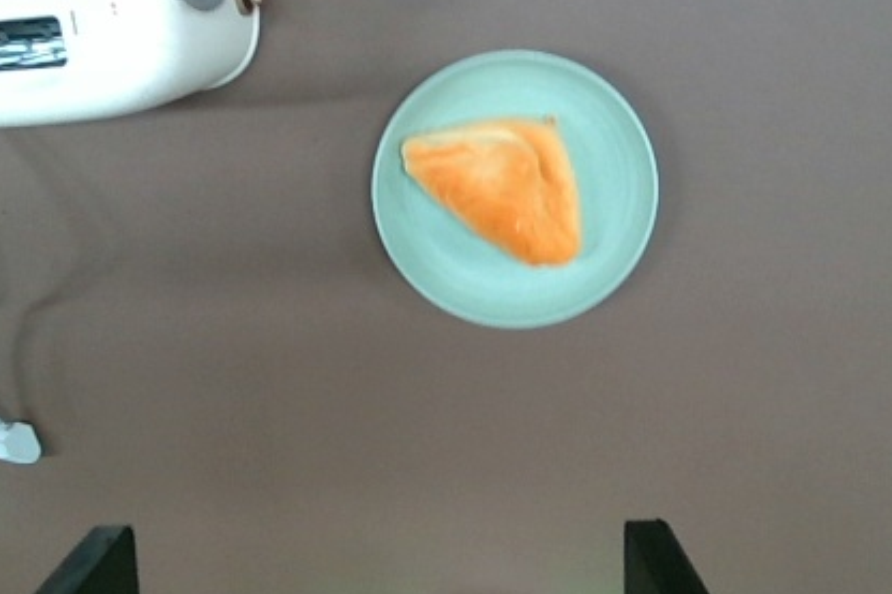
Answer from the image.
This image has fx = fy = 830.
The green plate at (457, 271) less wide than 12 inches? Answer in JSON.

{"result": true}

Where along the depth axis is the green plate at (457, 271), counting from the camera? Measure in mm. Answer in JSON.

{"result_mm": 618}

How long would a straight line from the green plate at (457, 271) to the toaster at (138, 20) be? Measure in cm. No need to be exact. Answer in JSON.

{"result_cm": 29}

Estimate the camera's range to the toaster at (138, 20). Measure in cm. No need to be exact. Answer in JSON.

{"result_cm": 43}

